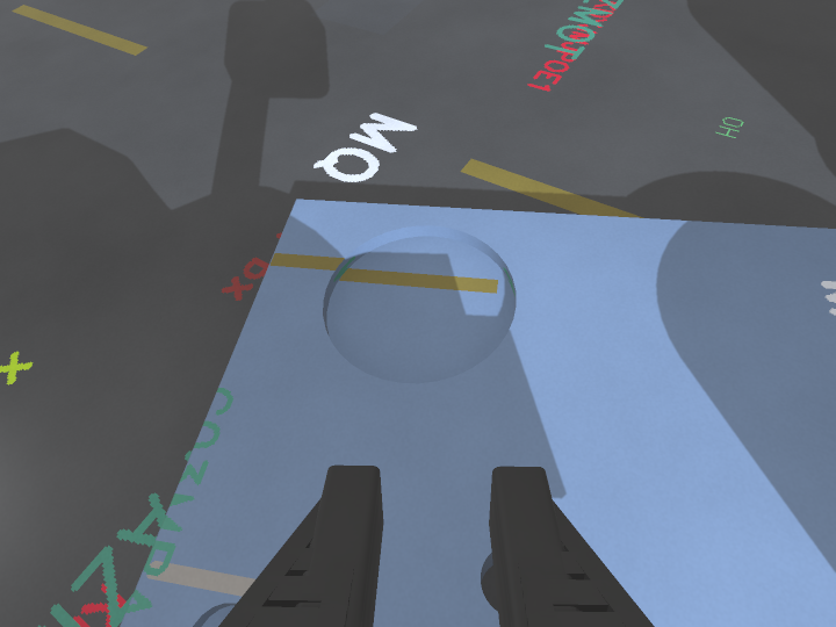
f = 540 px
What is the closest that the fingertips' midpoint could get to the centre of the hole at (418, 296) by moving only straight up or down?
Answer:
5.8 centimeters
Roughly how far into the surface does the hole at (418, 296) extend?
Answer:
0.4 centimeters
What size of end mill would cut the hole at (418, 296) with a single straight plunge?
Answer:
5.0 centimeters
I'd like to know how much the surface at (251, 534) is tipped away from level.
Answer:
0 deg
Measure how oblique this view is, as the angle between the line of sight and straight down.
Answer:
35 deg
